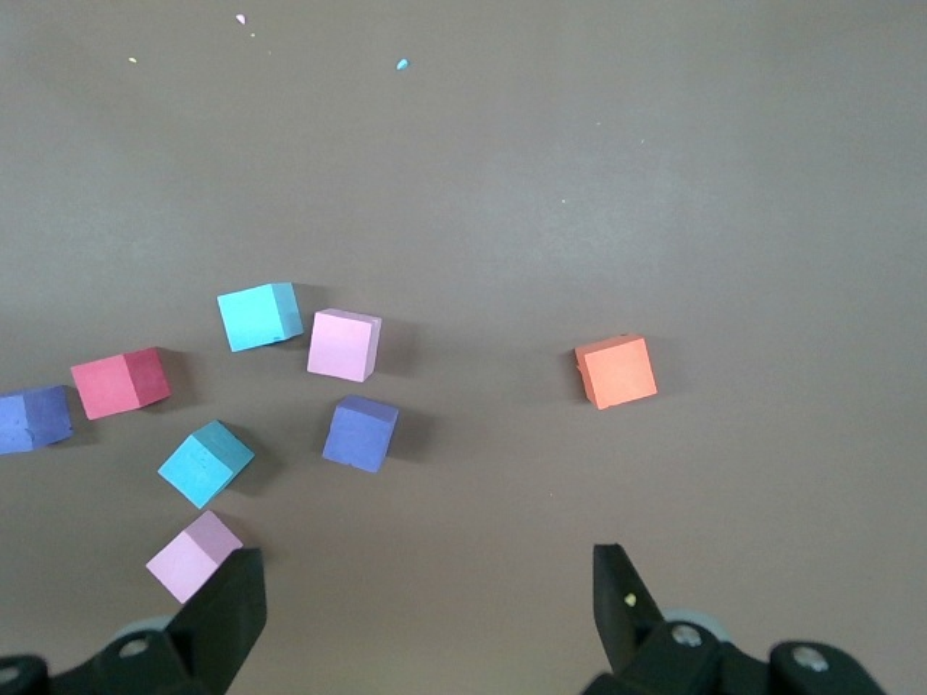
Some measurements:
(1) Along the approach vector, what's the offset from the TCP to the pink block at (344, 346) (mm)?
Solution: 410 mm
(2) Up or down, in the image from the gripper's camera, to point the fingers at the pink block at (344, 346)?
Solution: up
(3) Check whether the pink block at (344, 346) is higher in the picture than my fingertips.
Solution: yes
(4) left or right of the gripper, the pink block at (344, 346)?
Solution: left
